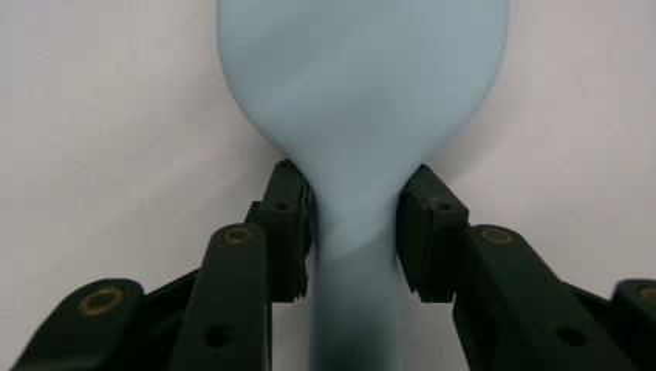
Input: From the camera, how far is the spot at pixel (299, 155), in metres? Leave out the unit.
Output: 0.080
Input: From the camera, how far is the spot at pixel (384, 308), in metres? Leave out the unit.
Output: 0.083
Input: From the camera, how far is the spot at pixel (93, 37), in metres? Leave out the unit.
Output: 0.124
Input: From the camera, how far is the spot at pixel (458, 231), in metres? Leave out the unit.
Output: 0.073
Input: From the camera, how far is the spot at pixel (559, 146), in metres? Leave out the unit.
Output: 0.111
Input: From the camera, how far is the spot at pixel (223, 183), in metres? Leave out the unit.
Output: 0.117
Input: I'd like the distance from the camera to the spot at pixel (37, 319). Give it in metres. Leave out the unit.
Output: 0.119
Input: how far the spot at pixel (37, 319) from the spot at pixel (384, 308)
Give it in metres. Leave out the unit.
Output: 0.124
